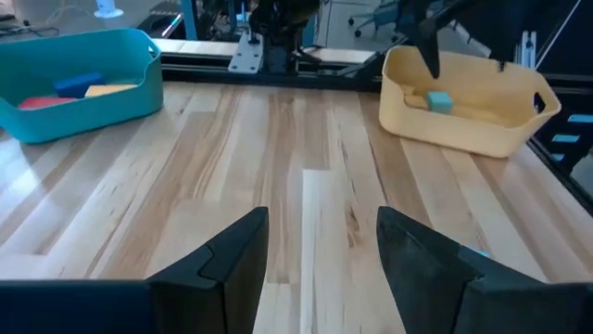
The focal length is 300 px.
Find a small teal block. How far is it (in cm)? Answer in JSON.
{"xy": [439, 101], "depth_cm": 43.5}
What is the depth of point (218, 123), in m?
0.420
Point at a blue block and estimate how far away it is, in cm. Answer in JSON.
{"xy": [70, 87], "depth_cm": 41.6}
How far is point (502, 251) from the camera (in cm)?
28.5
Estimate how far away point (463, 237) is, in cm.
29.7
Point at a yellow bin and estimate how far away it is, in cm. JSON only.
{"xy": [478, 135], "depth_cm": 37.1}
